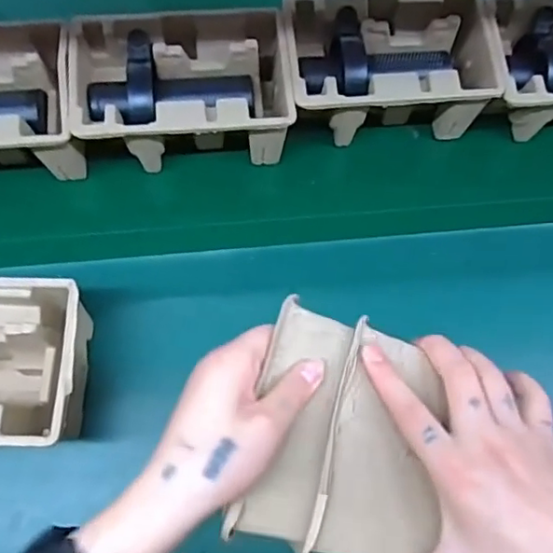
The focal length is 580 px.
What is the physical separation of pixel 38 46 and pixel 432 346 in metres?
0.517

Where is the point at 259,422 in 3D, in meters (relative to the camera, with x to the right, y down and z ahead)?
(-0.009, 0.076, 0.302)

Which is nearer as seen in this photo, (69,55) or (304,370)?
(304,370)

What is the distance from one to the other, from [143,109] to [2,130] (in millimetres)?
136

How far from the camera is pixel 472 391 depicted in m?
0.327

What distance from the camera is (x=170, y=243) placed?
2.493 feet

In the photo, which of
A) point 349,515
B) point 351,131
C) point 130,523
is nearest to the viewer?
point 130,523

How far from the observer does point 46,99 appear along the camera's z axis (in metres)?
0.643

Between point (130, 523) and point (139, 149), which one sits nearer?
point (130, 523)

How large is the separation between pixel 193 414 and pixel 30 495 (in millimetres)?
374

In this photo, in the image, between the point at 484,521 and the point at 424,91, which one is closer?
the point at 484,521

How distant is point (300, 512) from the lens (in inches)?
12.77

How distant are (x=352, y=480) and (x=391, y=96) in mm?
414

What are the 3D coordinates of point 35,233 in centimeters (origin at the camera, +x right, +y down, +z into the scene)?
(-29.6, -5.3, 72.9)

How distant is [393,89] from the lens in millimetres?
607

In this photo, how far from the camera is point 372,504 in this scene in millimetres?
330

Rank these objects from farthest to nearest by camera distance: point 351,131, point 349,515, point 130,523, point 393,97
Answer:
point 351,131
point 393,97
point 349,515
point 130,523

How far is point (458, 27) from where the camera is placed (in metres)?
0.646

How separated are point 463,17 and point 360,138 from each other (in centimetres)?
17.5

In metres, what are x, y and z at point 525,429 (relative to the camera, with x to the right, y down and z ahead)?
(0.140, 0.086, 0.325)

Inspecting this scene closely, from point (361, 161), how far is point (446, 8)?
0.641ft

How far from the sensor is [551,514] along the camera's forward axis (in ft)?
0.946

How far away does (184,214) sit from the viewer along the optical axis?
74.0 centimetres
